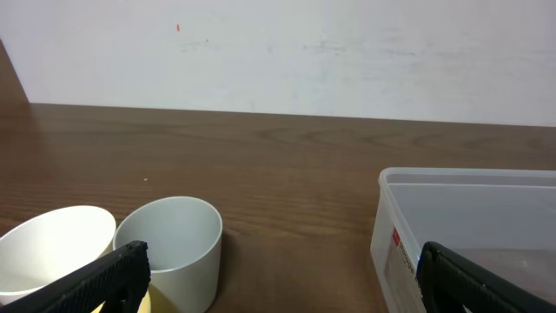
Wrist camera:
Were the round white plastic cup near (x=176, y=223) dragged directly toward the gripper, would it drift left or right in this view?
Answer: right
Is there more horizontal room between the round white plastic cup near (x=176, y=223) and the left edge of the photo than between it and the right edge?
Answer: no
Suppose the picture is shown in a mirror. Does the container near (x=481, y=211) then appear on the right?
Answer: no
